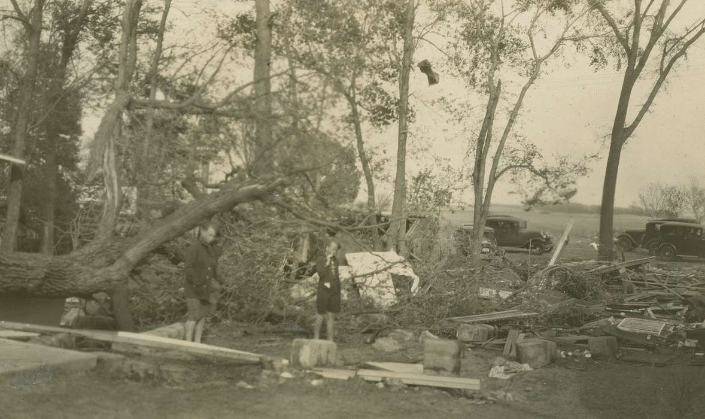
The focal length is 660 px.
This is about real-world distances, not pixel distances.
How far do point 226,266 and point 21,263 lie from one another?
256cm

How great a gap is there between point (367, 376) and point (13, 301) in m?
4.15

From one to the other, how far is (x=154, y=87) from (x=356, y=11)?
316cm

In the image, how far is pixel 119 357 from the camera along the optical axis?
6.36 m

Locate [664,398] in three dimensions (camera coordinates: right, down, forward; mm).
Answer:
(3280, 1991, 6898)

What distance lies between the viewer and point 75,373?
19.5ft

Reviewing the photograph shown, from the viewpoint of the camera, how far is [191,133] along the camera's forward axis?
895 centimetres

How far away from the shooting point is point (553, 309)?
10680mm

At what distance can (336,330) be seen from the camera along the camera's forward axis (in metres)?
9.02

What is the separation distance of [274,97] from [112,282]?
9.86ft

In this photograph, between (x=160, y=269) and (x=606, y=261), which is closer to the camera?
(x=160, y=269)

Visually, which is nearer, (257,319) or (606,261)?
(257,319)

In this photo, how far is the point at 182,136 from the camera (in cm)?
902

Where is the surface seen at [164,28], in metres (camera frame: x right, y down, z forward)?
(-2.84, -2.75, 9.95)

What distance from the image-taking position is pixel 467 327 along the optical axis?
9578 millimetres

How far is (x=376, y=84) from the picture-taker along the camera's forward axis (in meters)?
8.73

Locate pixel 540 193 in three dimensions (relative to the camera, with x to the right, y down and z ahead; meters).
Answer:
(3.91, -0.33, 13.69)

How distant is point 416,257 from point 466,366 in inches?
83.4

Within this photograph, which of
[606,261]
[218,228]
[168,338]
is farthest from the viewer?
[606,261]

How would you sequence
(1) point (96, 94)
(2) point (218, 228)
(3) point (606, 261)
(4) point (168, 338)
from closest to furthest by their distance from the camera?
1. (4) point (168, 338)
2. (2) point (218, 228)
3. (1) point (96, 94)
4. (3) point (606, 261)

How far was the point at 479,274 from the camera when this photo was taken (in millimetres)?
10602

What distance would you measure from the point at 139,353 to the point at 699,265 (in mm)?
11174
